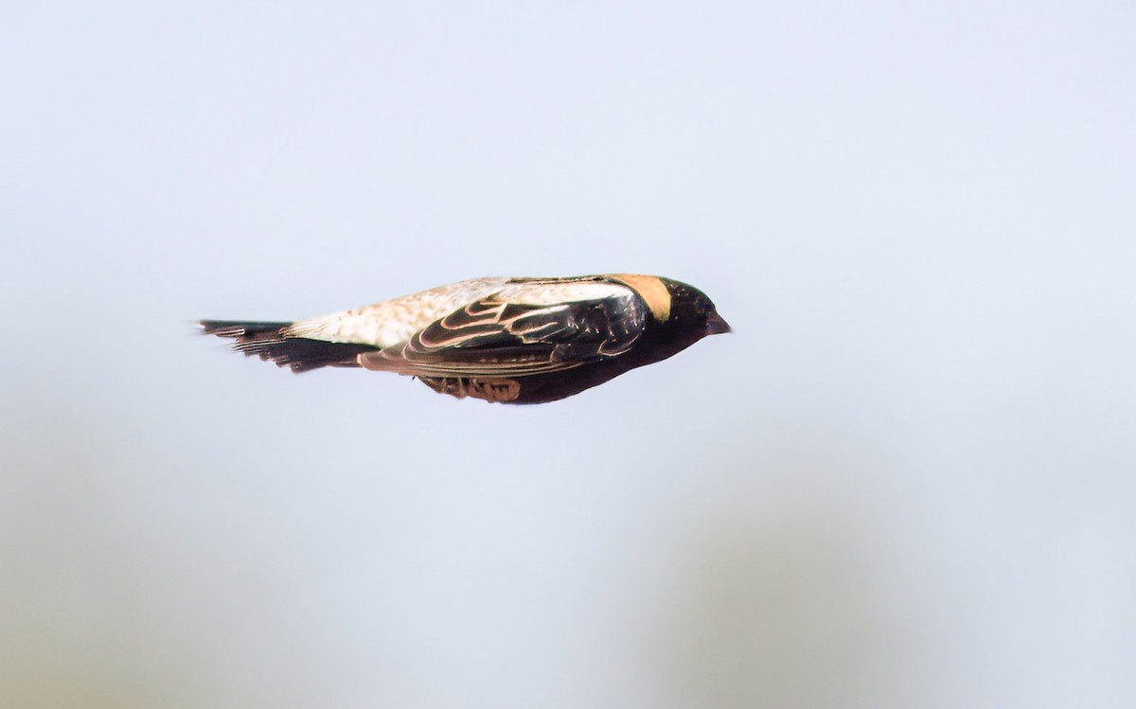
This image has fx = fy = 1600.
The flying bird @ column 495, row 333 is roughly 39 mm across.
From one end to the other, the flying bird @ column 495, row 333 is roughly 165 mm.
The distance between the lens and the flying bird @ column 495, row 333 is 498 mm.
